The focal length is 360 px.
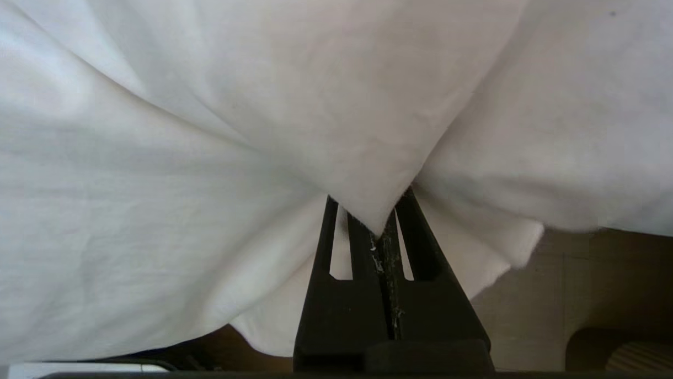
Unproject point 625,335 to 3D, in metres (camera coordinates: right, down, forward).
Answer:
(0.484, 0.244, 0.585)

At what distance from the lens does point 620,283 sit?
63.4cm

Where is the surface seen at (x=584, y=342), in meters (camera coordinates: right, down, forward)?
(0.432, 0.266, 0.611)

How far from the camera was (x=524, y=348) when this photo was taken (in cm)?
64.4

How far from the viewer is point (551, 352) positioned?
2.111 feet

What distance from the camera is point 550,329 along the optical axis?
25.25 inches

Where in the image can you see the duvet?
[210,125]

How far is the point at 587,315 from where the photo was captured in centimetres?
63.7

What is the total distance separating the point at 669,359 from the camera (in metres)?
0.48

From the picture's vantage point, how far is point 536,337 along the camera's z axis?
64.3 cm

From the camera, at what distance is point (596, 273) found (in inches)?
25.05
